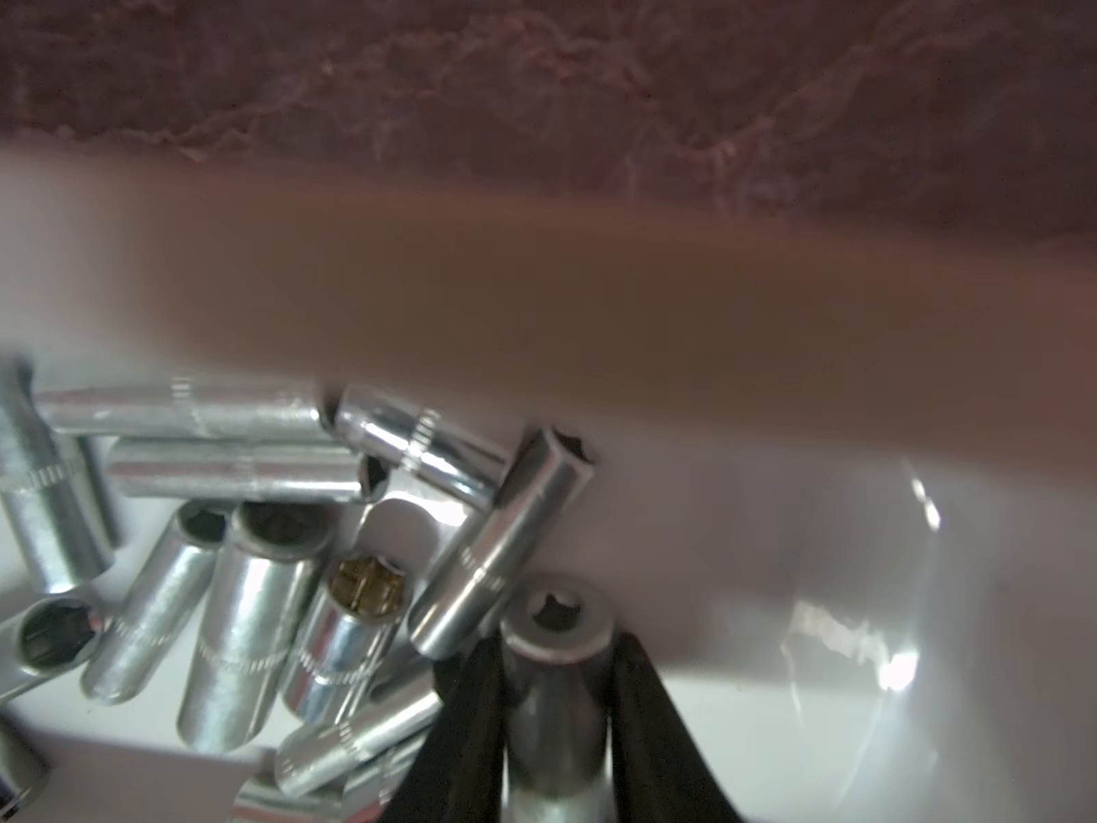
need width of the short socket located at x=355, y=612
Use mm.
17 mm.
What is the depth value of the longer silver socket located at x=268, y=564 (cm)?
8.0 cm.
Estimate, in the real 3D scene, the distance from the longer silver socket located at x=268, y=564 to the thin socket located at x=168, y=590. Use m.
0.028 m.
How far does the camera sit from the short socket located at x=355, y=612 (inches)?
3.5 in.
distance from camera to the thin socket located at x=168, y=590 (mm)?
89 mm.
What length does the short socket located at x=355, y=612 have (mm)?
36 mm.
